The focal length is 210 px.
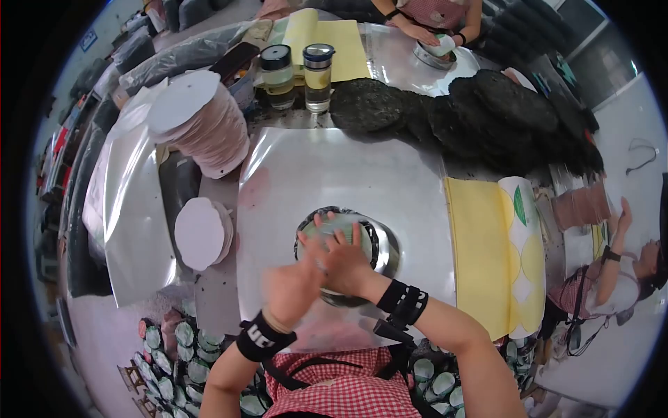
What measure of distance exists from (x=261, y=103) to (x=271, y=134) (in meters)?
0.141

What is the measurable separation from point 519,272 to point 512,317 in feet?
0.466

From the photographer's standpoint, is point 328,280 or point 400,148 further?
point 400,148

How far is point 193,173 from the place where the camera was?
18.39 inches

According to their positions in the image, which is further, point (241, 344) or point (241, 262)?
point (241, 262)

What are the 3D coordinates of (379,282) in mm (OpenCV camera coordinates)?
(45, 104, 355)

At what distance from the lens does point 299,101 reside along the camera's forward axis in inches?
20.68

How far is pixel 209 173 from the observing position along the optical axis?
1.419 ft

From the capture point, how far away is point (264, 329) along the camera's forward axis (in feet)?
0.916

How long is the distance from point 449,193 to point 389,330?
363 mm

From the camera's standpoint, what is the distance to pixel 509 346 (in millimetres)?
966

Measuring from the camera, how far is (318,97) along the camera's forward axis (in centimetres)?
49.1

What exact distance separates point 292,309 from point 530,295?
608mm

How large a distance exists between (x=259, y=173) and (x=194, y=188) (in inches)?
8.14

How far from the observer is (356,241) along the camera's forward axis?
433 millimetres

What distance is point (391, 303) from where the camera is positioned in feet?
1.093

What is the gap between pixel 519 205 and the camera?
48.8 cm

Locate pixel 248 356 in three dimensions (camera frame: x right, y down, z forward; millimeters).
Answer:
(-172, 223, 270)

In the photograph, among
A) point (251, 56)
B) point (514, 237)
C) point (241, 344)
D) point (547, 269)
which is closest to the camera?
point (241, 344)

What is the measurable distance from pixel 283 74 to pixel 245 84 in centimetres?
12.0

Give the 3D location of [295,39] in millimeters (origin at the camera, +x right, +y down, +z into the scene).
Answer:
(-196, -617, 504)

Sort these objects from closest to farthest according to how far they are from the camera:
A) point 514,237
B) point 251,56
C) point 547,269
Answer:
point 251,56 → point 514,237 → point 547,269

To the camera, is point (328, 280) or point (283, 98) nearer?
point (328, 280)
